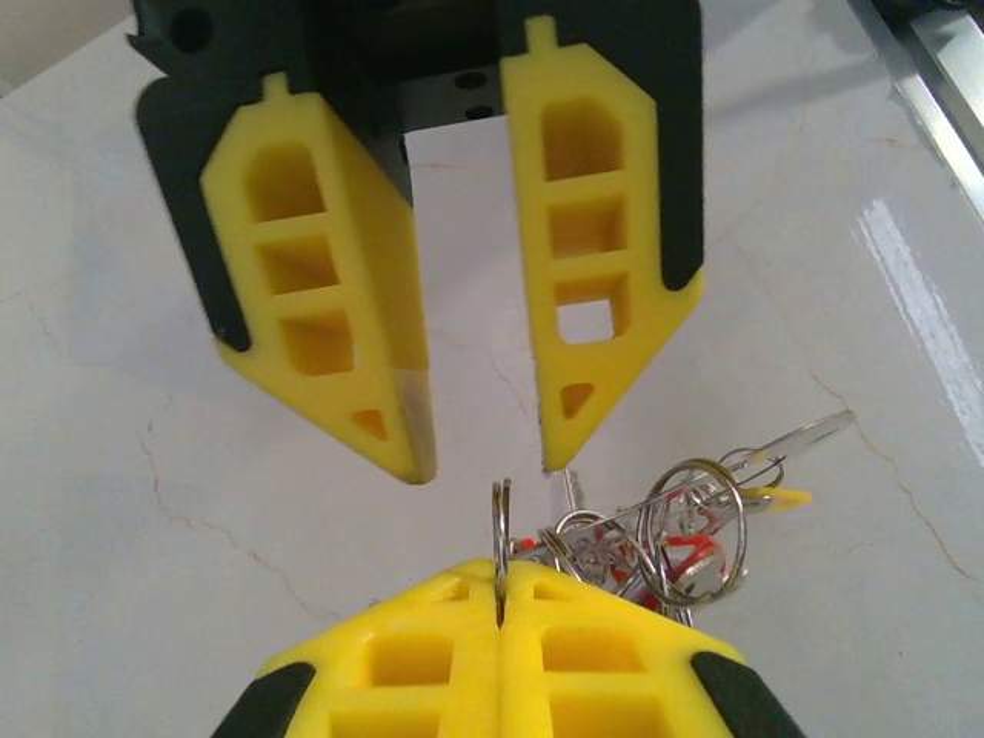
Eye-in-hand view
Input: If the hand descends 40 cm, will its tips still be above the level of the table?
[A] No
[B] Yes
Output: A
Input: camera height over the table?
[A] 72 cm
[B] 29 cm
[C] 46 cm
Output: B
